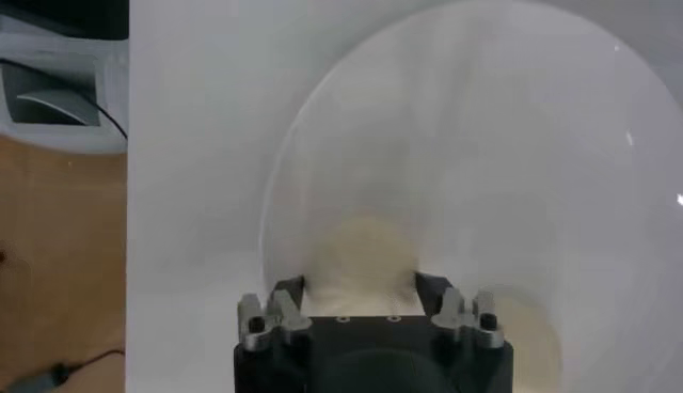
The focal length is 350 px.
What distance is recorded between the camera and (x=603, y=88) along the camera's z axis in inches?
9.39

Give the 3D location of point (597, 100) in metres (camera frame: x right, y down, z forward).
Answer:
(0.175, -0.070, 0.240)

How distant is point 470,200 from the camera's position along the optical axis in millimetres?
247

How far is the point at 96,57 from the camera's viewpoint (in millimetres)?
709

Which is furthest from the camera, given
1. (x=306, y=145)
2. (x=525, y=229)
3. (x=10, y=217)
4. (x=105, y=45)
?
(x=10, y=217)

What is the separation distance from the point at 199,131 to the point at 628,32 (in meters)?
0.31

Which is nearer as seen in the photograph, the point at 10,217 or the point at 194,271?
the point at 194,271

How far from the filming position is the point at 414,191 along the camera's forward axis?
0.24m

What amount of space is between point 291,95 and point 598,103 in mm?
211

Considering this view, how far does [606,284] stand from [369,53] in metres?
0.24

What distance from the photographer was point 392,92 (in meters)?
0.23

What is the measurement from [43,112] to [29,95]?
3.7cm

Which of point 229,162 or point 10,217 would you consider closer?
point 229,162

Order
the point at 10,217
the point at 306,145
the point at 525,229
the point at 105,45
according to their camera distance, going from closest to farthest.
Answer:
the point at 306,145 → the point at 525,229 → the point at 105,45 → the point at 10,217

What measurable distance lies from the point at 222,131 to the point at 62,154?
97.8 centimetres

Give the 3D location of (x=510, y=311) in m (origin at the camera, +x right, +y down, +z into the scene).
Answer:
(0.122, 0.079, 0.257)

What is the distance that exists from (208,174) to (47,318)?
1.10m

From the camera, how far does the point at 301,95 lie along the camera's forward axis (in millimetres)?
236

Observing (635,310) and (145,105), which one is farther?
(635,310)

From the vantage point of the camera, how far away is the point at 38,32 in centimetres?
67.8

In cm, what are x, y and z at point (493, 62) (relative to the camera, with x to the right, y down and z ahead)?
(9.9, -9.3, 23.1)

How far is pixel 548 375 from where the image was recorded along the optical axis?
251 mm

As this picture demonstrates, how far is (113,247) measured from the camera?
0.98 metres
